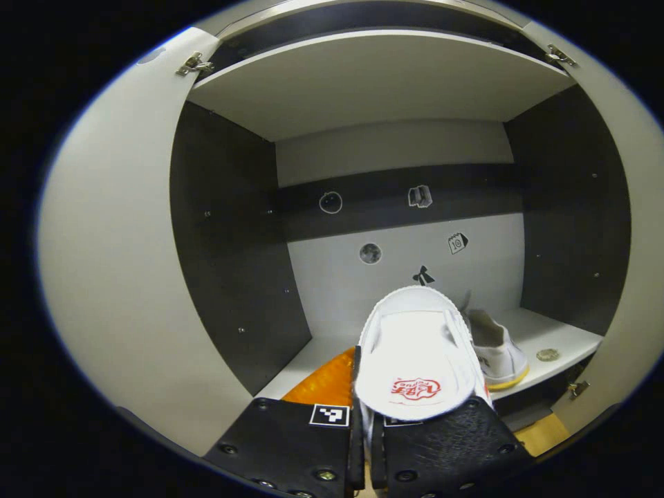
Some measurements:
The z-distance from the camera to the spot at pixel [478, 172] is 33.2 cm.
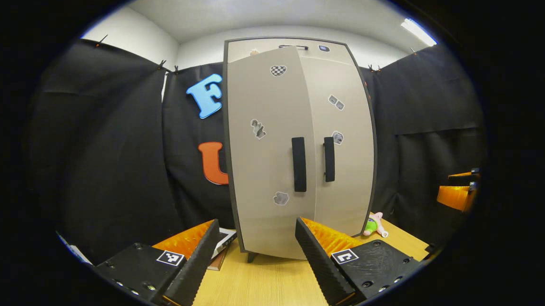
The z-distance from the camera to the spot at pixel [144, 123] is 65.2 cm.
